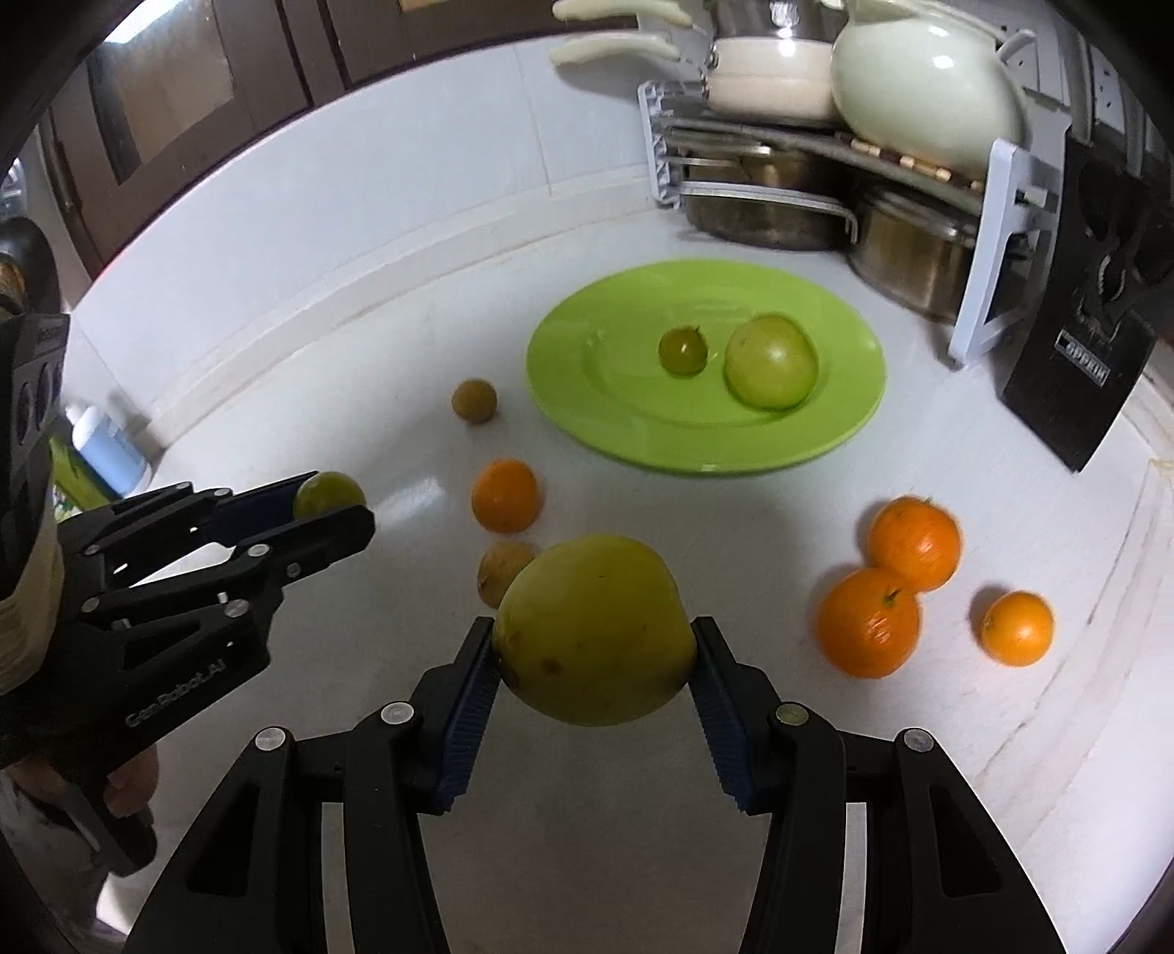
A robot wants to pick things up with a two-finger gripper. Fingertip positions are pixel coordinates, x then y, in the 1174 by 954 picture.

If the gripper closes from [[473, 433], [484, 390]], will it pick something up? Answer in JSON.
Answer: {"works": true}

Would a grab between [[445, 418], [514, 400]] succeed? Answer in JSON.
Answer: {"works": true}

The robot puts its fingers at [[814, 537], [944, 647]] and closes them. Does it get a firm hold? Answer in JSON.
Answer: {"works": true}

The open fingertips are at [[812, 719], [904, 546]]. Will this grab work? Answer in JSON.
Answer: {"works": false, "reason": "finger_hits_object"}

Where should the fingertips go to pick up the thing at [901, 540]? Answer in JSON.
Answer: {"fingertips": [[827, 561], [932, 636]]}

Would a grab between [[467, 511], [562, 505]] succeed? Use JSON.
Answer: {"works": true}

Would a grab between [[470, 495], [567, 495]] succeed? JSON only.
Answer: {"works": true}

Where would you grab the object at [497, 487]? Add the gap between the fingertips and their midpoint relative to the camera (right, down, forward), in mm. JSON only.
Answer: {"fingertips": [[462, 535], [561, 482]], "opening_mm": 55, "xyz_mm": [-40, 2, 215]}

